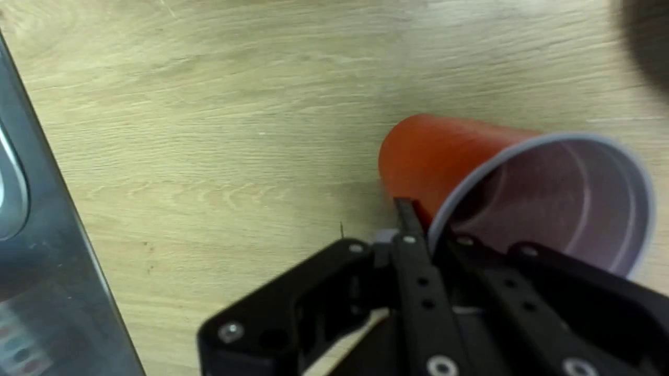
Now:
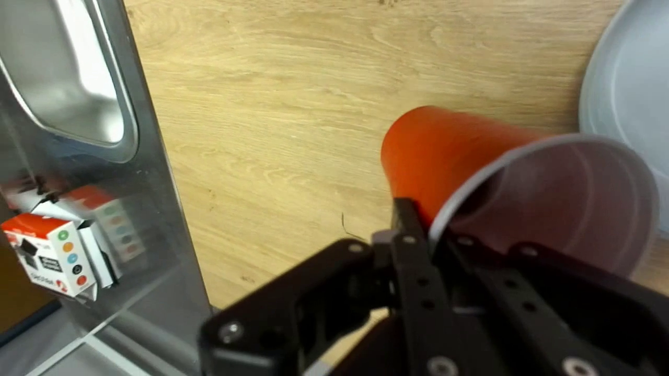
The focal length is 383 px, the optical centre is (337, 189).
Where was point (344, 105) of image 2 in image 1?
[329, 71]
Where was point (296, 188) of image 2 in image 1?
[272, 206]
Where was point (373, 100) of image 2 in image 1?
[369, 55]
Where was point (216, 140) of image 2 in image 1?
[148, 168]
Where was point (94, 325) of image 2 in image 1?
out of view
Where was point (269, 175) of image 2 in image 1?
[231, 198]
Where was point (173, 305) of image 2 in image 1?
out of view
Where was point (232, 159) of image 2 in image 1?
[175, 188]
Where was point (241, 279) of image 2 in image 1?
hidden
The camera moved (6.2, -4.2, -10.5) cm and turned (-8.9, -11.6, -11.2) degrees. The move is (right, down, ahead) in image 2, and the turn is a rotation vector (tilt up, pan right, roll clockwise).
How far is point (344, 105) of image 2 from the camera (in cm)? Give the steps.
Same point in image 1: (329, 71)
Lens distortion: small
Without the rotation = (329, 71) rotated by (8.9, 11.6, 11.2) degrees = (441, 7)
Shift in y = 7 − 105 = -98 px
Pixels from centre = 7 − 189 = -182 px
Depth = (focal length × move down − pixels from centre × move ahead) / shift = (383 × (-4.2) − (-182) × (-10.5)) / (-98) = (-1608.6 − 1911) / (-98) = -3519.6 / (-98) = 35.9 cm
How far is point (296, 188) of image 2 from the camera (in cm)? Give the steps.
Same point in image 1: (272, 206)
Lens distortion: small
Without the rotation = (272, 206) rotated by (8.9, 11.6, 11.2) degrees = (353, 141)
Shift in x = 353 − 296 = 57 px
Pixels from centre = 353 − 337 = 16 px
Depth = (focal length × move right − pixels from centre × move ahead) / shift = (383 × 6.2 − 16 × (-10.5)) / 57 = (2374.6 − (-168)) / 57 = 2542.6 / 57 = 44.6 cm
